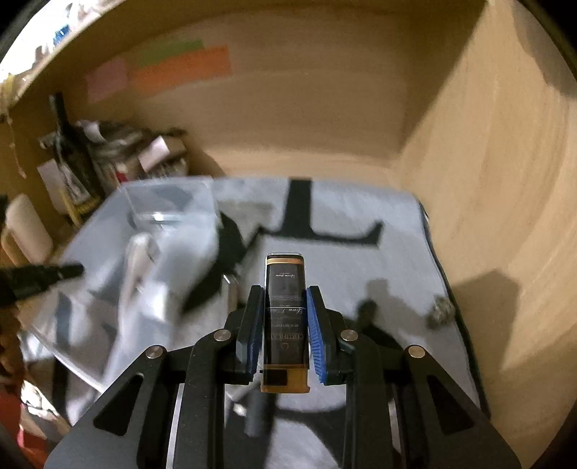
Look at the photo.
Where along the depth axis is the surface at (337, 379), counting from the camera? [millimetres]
65 millimetres.
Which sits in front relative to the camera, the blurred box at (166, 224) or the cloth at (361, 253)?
The cloth.
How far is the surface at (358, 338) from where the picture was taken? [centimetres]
7.6 centimetres.
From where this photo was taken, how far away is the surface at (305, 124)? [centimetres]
36.4 centimetres.
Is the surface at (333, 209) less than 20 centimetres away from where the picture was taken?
No.
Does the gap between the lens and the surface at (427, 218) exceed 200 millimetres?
Yes.
